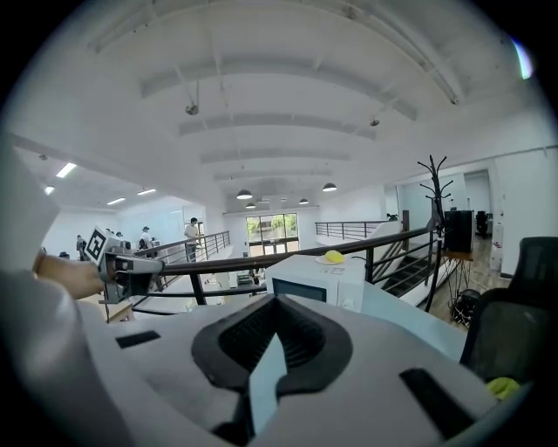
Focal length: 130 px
[request] Determine whether the corn cob at 333,257 is positioned at a distance of less than 1.1 feet from the camera.
[reply] no
[request] Determine whether the spot at 206,195 is positioned at a distance of less than 12 feet from the camera.
[reply] no
[request] Determine whether the spot at 174,188 is positioned at a distance of less than 16 feet from the camera.
[reply] yes
[request] Determine whether the spot at 340,139 is positioned at a distance of less than 6.1 feet from the camera.
[reply] no
